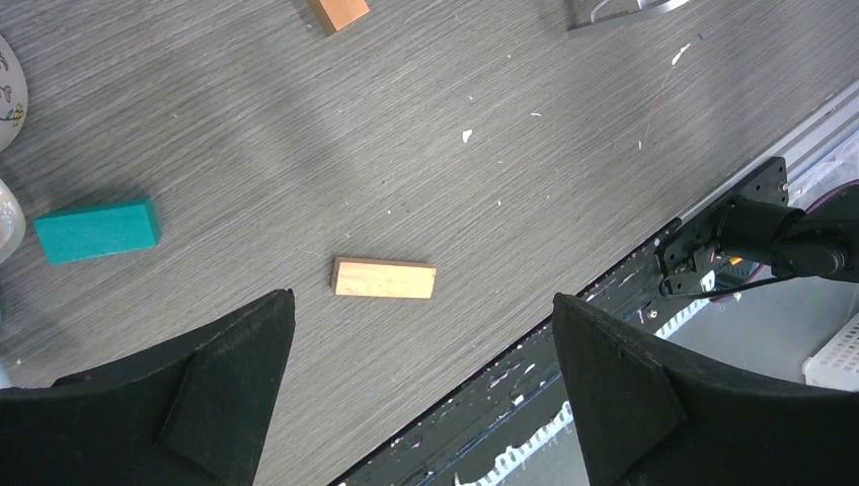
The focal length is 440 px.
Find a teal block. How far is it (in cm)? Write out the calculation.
Pixel: (114, 228)
Endpoints: (93, 207), (102, 255)
Apparent span = √((102 − 93)² + (255 − 207)²) = 49 px
Physical span ≈ 2.6 cm
Depth = focal length × physical span / apparent span = 440 × 2.6 / 49 = 23.3 cm
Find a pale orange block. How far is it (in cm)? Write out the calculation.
Pixel: (365, 277)
Endpoints: (333, 276), (434, 281)
Apparent span = √((434 − 333)² + (281 − 276)²) = 101 px
Physical span ≈ 7.6 cm
Depth = focal length × physical span / apparent span = 440 × 7.6 / 101 = 33.1 cm
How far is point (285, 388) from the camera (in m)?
0.323
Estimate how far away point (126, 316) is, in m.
0.267
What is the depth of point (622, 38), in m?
0.368
